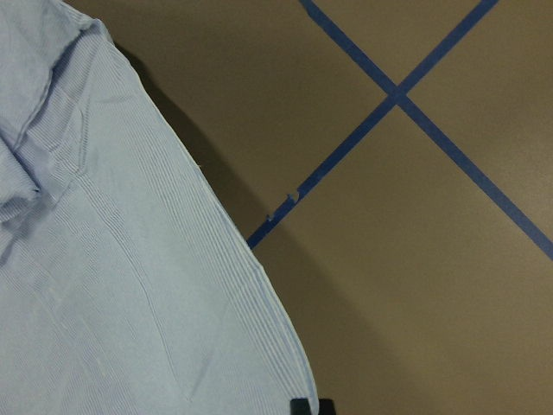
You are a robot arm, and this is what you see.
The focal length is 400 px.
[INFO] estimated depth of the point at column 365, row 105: 34.4 centimetres
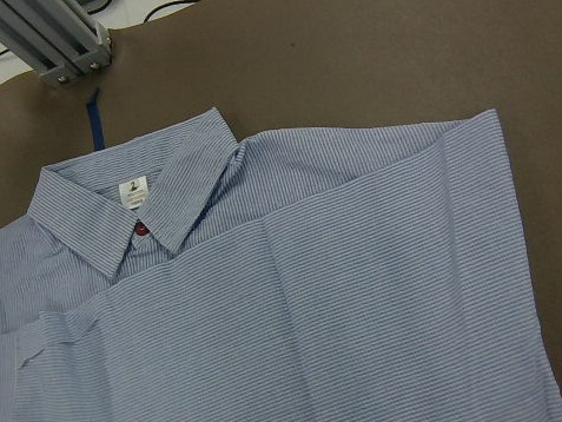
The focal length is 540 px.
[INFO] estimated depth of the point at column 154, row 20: 49.5 centimetres
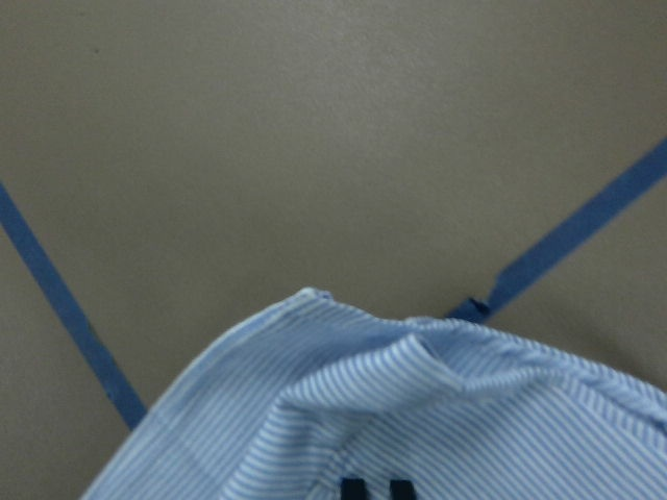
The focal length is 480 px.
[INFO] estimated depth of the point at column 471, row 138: 17.6 centimetres
